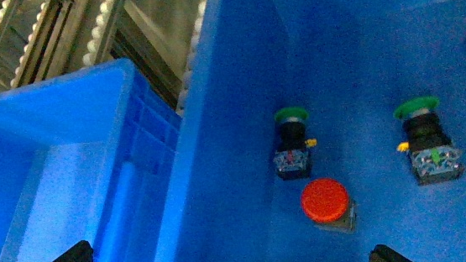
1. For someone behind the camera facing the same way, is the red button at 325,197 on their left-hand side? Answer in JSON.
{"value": "no"}
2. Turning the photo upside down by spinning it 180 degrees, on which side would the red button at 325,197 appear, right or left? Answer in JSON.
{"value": "left"}
